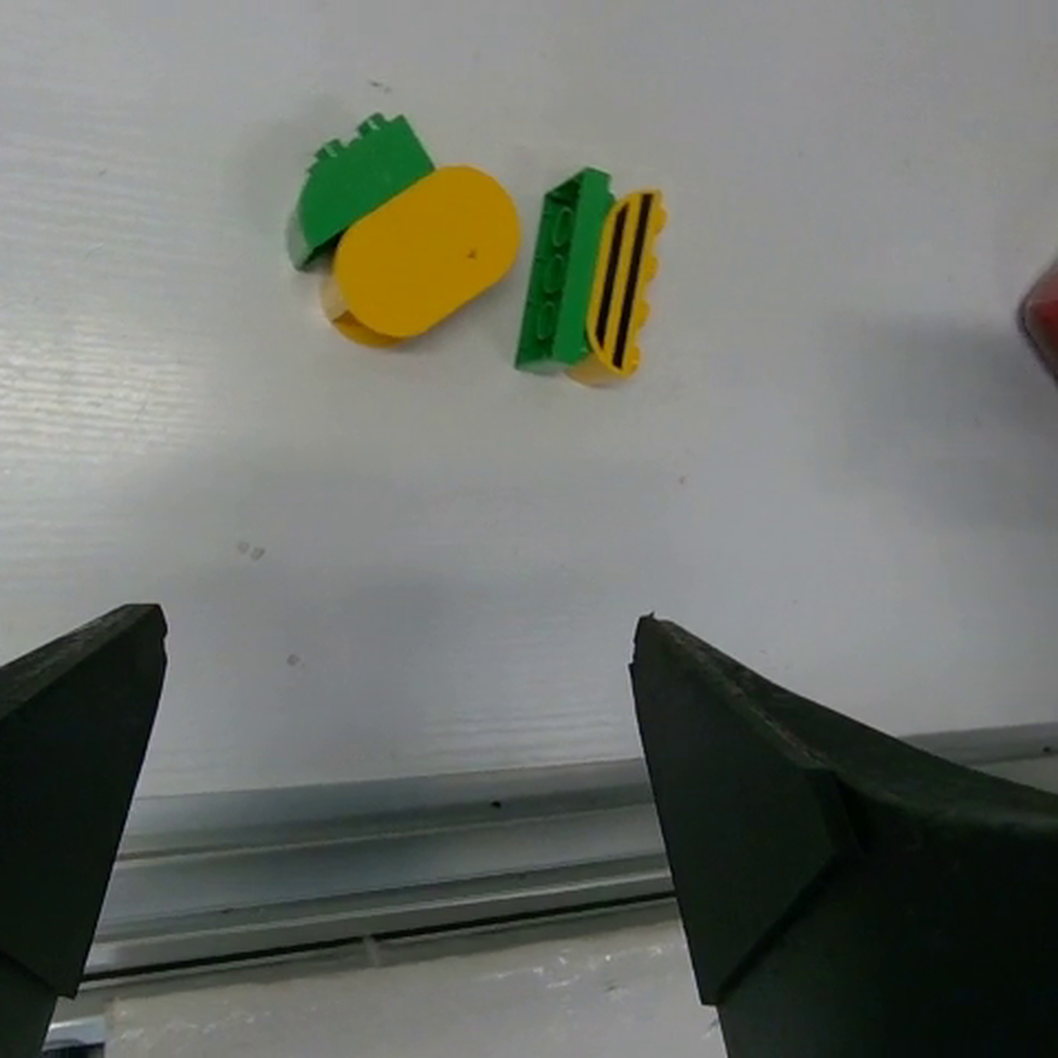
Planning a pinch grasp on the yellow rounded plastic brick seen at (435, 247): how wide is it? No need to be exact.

0.04 m

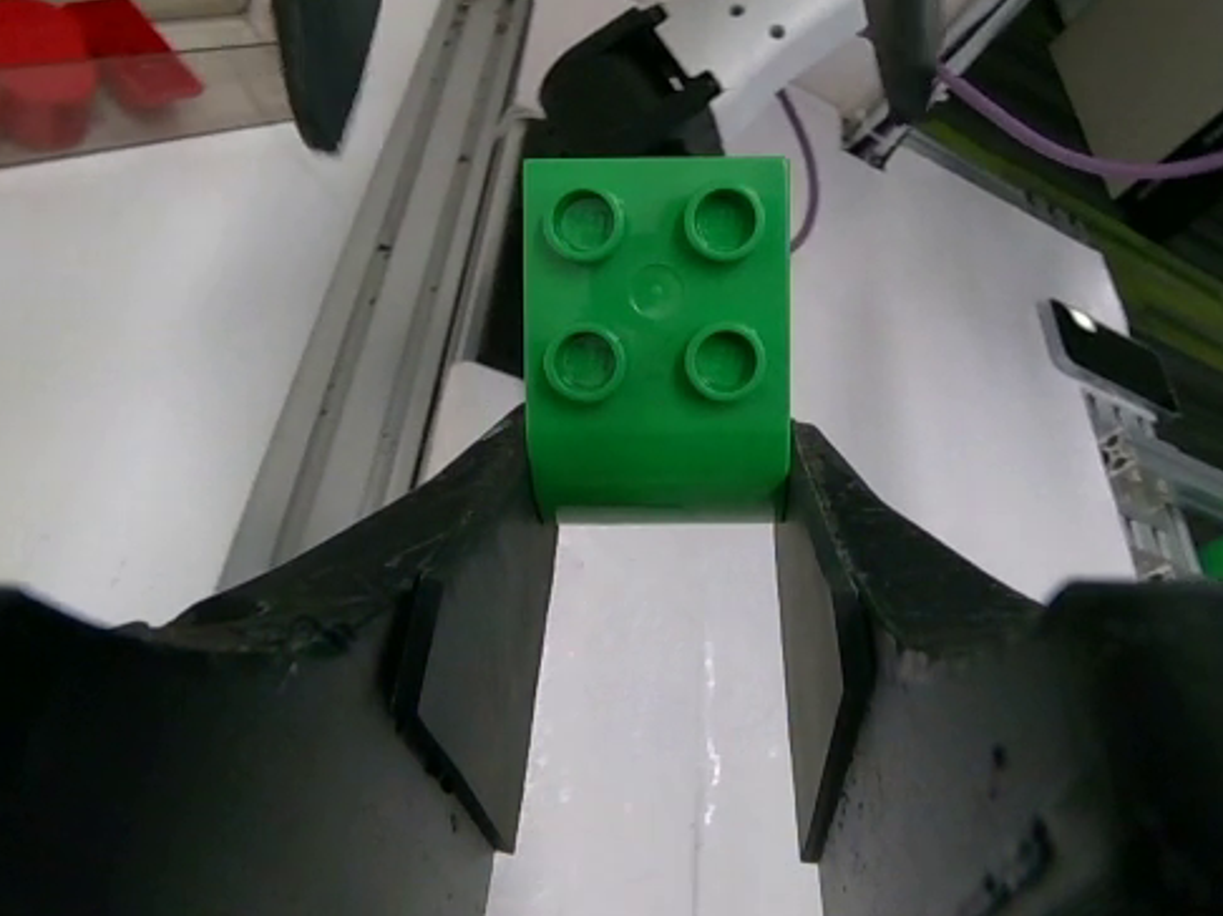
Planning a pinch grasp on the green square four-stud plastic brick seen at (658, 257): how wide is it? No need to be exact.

0.03 m

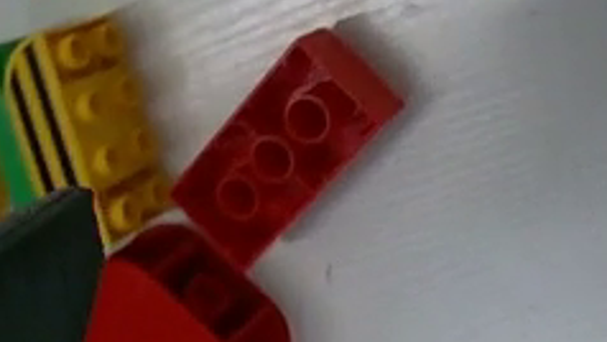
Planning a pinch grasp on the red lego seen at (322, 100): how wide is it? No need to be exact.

0.03 m

